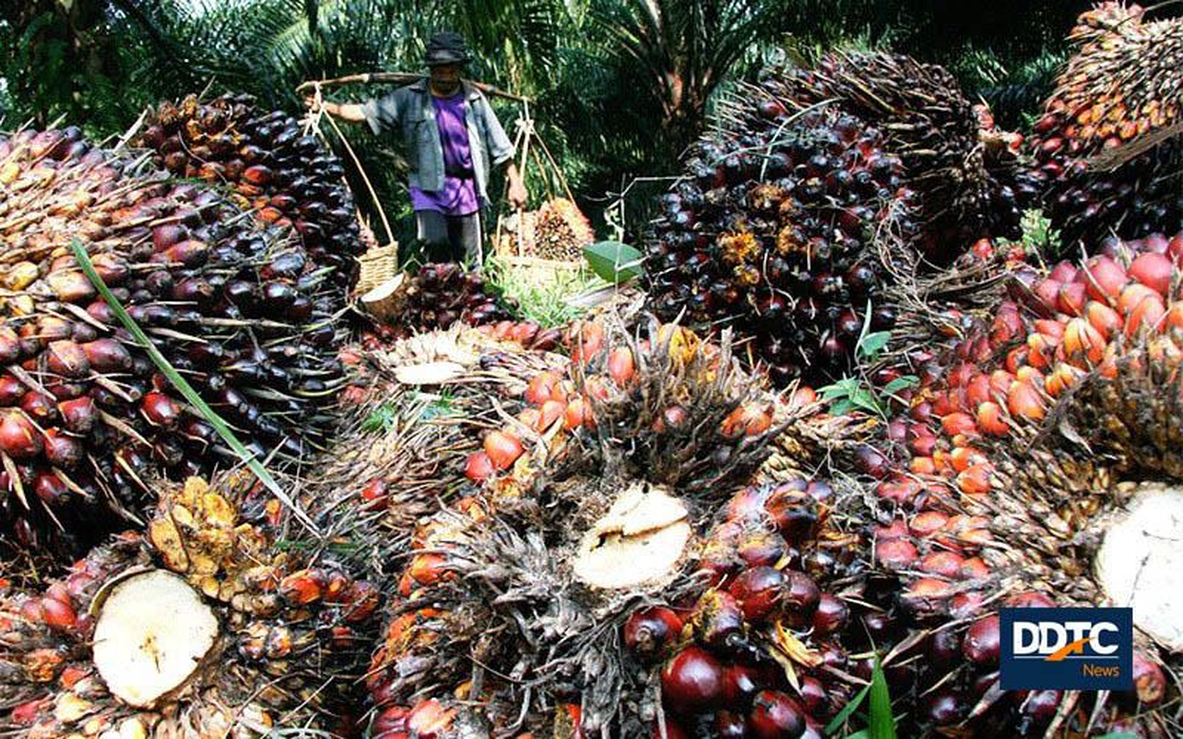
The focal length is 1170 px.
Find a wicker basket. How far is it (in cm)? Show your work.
Position in the image: (539, 269)
Endpoints: (497, 260), (578, 272)
Apparent span = √((578 − 497)² + (272 − 260)²) = 82 px
True span ≈ 33.8 cm
Depth = focal length × true span ÷ apparent span = 1170 × 33.8 ÷ 82 = 482.3 cm
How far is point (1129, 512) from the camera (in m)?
1.89
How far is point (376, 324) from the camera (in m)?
3.73
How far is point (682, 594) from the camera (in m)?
1.84
